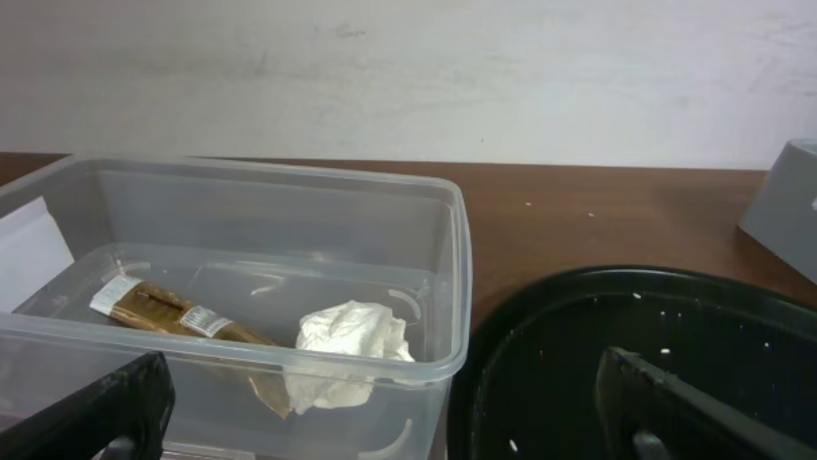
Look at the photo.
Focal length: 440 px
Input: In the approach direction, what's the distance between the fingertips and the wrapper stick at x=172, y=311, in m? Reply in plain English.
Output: The approach-axis offset between the TCP and the wrapper stick at x=172, y=311 is 0.177 meters.
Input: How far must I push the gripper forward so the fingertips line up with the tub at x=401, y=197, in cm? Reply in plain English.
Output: The approach-axis offset between the TCP and the tub at x=401, y=197 is 23.7 centimeters.
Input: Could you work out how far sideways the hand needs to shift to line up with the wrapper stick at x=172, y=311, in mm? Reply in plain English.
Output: The lateral move that lines the hand up with the wrapper stick at x=172, y=311 is 153 millimeters left.
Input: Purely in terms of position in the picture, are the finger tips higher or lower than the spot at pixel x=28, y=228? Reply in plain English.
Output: The finger tips are lower in the picture.
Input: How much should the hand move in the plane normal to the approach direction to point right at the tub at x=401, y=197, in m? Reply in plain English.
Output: The alignment correction needed for the tub at x=401, y=197 in the gripper frame is 0.010 meters right and 0.060 meters down.
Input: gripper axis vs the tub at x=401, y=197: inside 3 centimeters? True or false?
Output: False.
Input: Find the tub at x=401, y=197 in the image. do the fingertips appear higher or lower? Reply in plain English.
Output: In the image, the fingertips appear lower than the tub at x=401, y=197.
